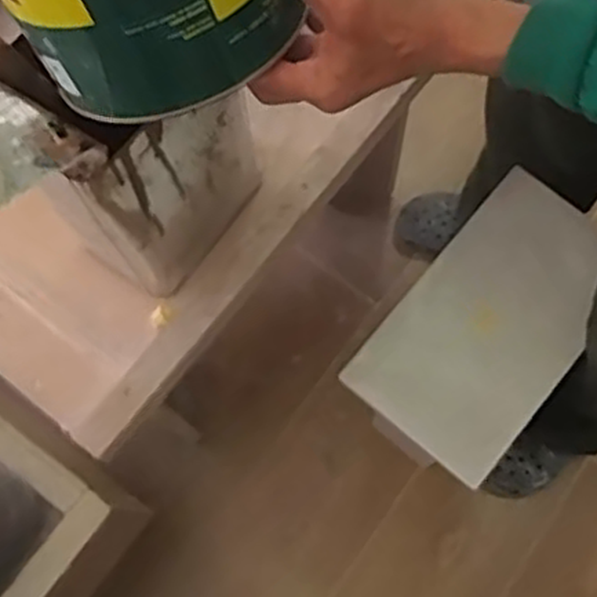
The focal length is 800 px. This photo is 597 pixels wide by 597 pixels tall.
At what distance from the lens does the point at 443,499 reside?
1195 millimetres

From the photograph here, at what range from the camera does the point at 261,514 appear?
1.230 meters

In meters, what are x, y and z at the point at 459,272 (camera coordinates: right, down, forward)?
(0.193, -0.031, 0.941)

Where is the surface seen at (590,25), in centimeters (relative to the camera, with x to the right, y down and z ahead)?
(14.7, -13.7, 39.5)

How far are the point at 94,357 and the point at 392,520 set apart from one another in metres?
0.623

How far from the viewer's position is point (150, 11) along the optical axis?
0.403m

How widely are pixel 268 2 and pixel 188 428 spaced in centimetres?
90.1

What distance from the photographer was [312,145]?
76.2 centimetres

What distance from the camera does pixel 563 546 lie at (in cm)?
121.5

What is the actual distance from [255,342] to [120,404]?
592 mm

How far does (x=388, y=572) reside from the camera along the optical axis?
1.170 m

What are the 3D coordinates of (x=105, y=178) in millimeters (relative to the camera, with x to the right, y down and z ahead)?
(-123, -78, 527)

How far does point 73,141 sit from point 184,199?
0.467 ft

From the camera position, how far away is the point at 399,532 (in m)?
1.186

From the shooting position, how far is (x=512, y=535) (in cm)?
116.8

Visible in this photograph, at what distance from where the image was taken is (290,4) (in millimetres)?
443
